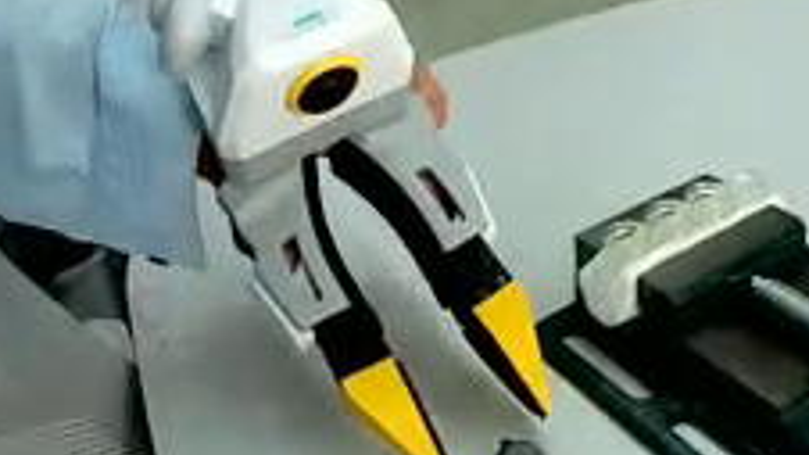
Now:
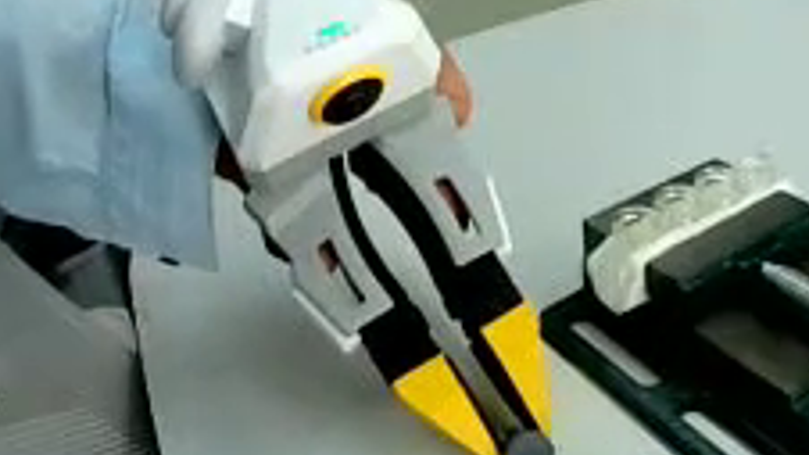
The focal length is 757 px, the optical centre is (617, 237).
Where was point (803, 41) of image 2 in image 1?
[796, 55]
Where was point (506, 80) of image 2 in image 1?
[501, 95]
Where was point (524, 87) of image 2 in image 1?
[520, 102]
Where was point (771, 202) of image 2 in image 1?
[761, 217]
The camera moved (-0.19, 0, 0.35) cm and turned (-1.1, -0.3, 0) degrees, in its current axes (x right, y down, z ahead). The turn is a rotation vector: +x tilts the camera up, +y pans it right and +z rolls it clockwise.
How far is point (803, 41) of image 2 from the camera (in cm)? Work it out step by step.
Same point in image 1: (796, 55)
Lens distortion: too large to triangulate
Estimated depth ≈ 59.1 cm
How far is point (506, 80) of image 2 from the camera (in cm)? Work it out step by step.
Same point in image 1: (501, 95)
Lens distortion: small
Without the rotation = (501, 95) rotated by (1.1, 0.3, 0) degrees = (505, 80)
Parallax in x = 505 − 506 = -1 px, too small to triangulate
Estimated depth ≈ 56.3 cm
